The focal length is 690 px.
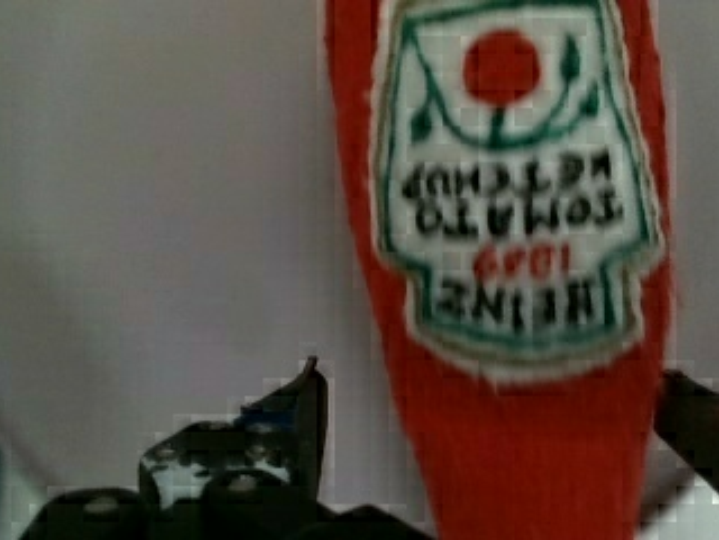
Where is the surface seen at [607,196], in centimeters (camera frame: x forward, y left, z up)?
(14.7, -5.2, 1.5)

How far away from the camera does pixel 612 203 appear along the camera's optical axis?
0.15 m

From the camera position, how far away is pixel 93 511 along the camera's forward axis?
0.301 feet

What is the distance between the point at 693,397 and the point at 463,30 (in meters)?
0.09

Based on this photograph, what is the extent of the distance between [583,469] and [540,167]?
6.6cm

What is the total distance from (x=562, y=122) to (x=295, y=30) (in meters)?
0.08

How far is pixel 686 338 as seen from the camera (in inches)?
7.47

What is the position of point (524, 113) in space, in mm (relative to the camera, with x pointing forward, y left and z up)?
(146, -35, 33)

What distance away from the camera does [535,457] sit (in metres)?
0.15

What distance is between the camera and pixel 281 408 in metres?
0.13

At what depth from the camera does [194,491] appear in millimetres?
105

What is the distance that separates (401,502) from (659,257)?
0.305ft

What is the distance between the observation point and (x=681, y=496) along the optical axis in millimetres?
187

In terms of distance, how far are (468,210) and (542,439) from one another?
0.174 feet

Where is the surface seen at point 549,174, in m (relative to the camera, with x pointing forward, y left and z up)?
(0.147, -0.040, 0.020)

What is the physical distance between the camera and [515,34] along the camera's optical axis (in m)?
0.14

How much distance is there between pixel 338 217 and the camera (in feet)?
0.61
